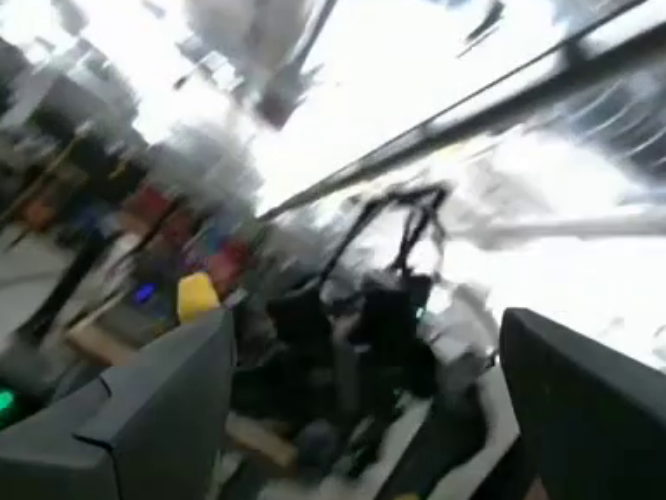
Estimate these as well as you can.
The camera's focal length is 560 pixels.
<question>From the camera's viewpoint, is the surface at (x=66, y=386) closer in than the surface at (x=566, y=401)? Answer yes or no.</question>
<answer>No.</answer>
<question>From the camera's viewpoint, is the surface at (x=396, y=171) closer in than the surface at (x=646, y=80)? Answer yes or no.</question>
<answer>No.</answer>
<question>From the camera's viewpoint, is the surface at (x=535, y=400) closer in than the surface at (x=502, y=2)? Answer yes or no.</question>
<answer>Yes.</answer>
